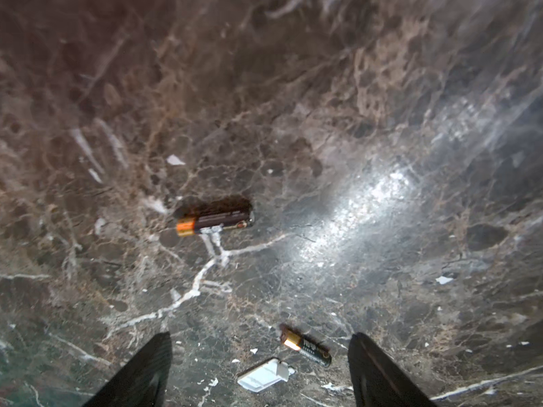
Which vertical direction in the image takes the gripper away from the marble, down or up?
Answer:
down
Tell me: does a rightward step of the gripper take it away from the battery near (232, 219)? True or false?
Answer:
true
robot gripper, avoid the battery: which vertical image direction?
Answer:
down
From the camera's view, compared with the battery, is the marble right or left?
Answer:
right
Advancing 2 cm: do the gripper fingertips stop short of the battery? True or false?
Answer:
true
